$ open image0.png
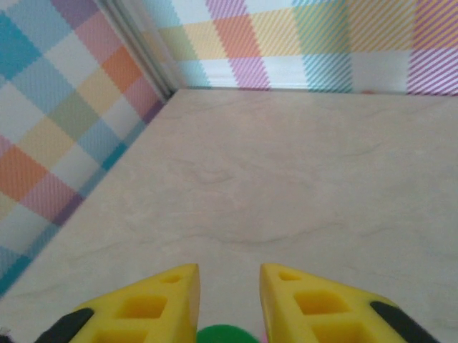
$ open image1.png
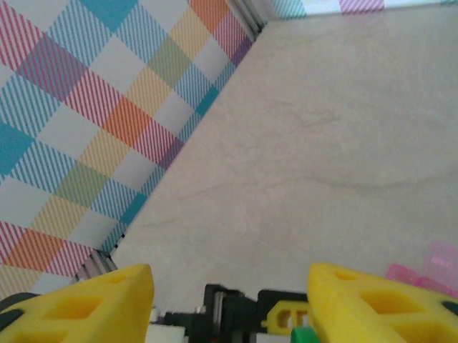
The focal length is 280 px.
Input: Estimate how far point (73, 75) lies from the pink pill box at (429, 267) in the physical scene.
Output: About 25.5in
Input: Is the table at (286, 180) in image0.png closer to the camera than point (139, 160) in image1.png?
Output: Yes
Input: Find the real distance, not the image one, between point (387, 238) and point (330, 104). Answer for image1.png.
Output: About 9.7in
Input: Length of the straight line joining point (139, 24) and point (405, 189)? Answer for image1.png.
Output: About 23.0in
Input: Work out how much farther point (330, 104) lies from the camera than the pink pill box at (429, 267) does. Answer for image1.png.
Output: About 7.1in
